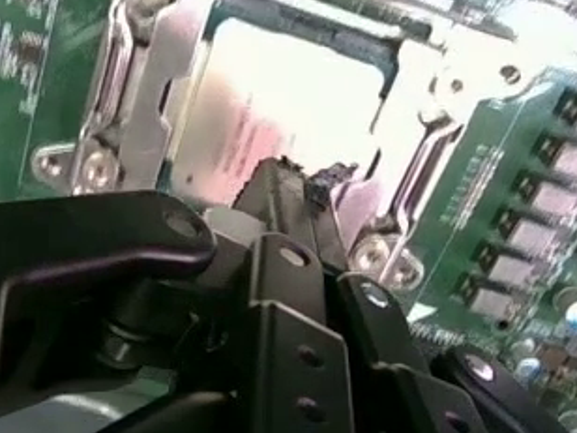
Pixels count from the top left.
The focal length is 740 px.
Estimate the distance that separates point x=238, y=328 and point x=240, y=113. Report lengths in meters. approximately 0.079 meters
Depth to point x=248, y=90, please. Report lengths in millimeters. approximately 165 millimeters
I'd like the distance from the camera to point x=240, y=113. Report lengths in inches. approximately 6.6 inches
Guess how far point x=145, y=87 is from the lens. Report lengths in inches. approximately 6.5 inches
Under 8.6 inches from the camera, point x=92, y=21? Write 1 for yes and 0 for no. 1
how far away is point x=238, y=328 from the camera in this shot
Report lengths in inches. approximately 3.9 inches
